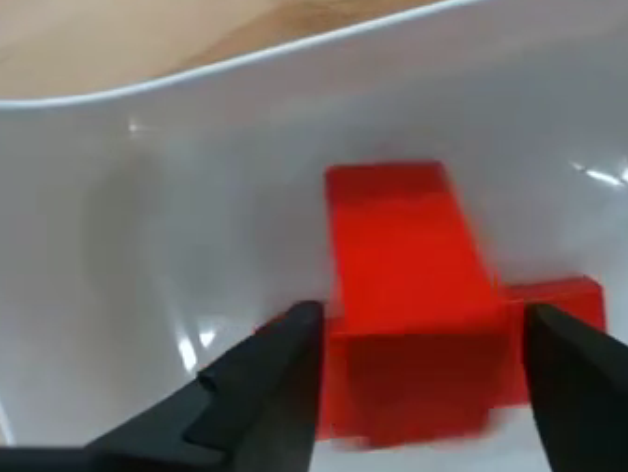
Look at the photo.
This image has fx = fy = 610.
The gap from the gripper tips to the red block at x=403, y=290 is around 1.0 centimetres.
